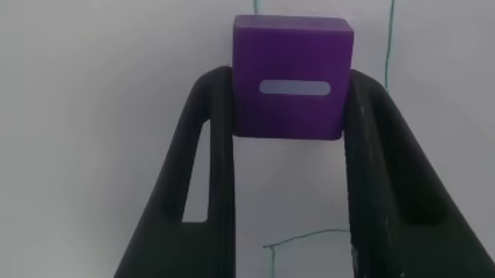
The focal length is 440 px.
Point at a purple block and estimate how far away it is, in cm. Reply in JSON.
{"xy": [289, 46], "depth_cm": 11.1}
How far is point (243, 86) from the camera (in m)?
0.115
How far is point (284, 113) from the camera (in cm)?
11.8
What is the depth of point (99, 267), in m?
0.183
